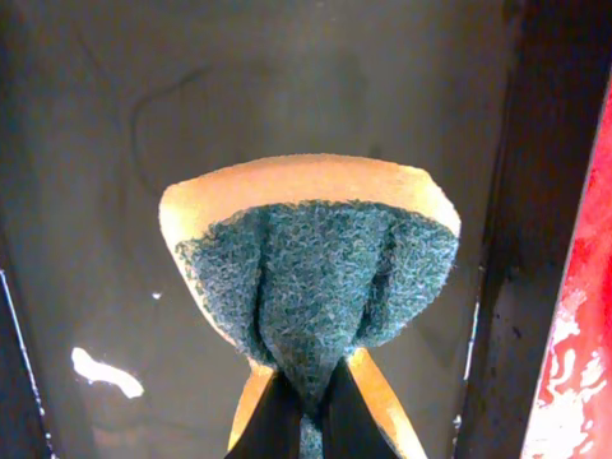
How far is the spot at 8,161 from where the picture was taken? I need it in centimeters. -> 14.0 cm.
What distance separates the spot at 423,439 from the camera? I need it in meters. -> 0.174 m.
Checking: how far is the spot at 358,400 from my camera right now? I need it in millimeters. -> 71 mm.
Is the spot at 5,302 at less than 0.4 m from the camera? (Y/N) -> Y.
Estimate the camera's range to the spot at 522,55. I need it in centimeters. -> 12.2 cm.
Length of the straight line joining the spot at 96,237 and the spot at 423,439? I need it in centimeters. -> 15.4 cm.
